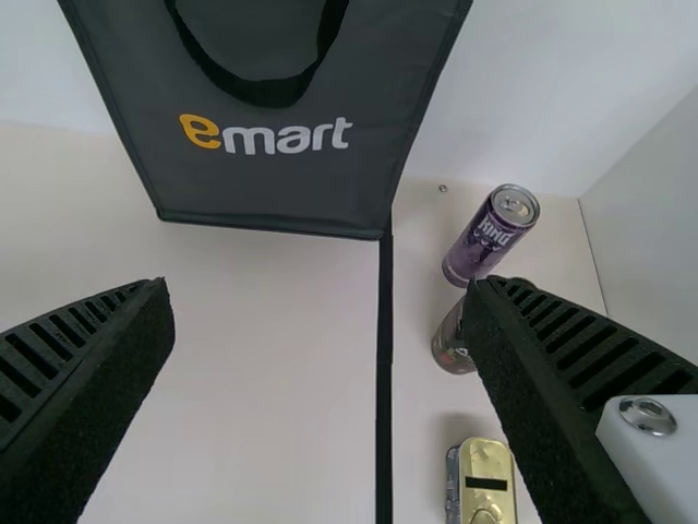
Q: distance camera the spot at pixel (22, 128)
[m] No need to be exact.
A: 0.58 m.
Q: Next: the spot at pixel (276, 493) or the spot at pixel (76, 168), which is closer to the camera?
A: The spot at pixel (276, 493).
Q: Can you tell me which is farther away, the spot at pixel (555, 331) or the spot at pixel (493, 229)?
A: The spot at pixel (493, 229).
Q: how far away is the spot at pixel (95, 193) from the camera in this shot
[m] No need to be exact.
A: 0.55 m.
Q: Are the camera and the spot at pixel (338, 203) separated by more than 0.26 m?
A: Yep.
